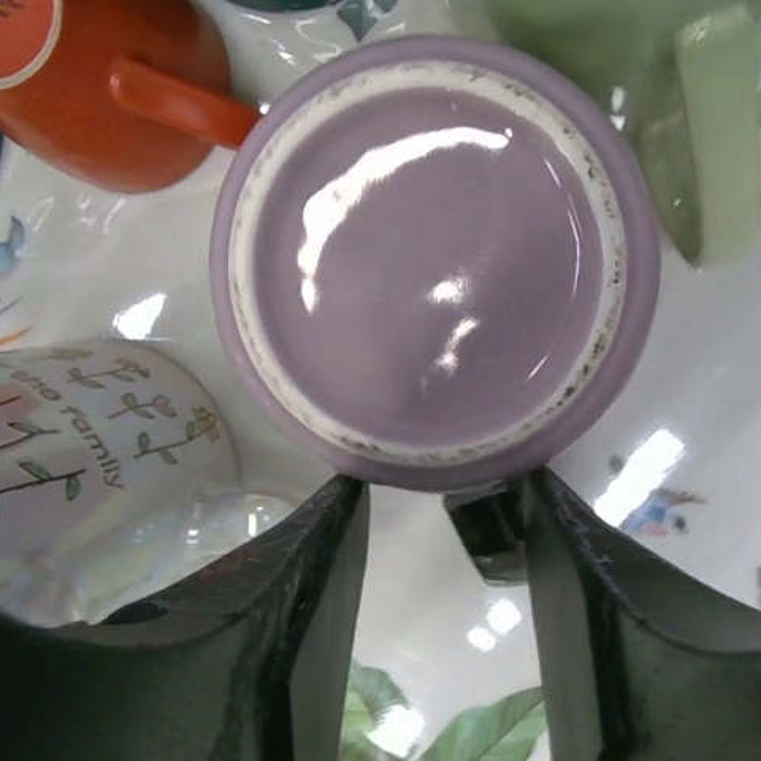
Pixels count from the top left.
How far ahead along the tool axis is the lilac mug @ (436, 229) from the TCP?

1.7 centimeters.

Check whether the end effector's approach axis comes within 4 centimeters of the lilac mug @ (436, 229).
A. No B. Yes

A

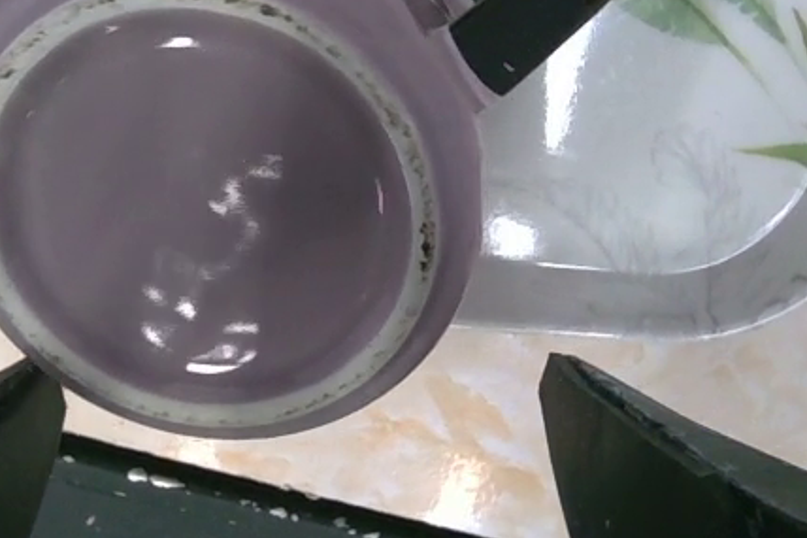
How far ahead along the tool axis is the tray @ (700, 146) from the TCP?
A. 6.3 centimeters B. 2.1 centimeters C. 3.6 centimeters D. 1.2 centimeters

A

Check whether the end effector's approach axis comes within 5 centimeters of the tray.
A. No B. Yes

A

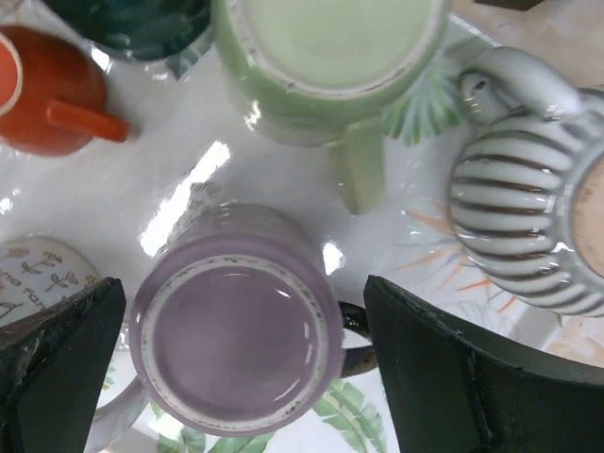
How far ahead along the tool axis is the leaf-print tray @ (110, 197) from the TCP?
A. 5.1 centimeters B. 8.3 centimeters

B

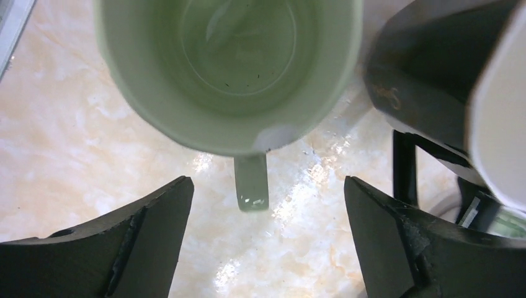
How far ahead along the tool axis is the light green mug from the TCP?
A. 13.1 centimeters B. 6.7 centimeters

B

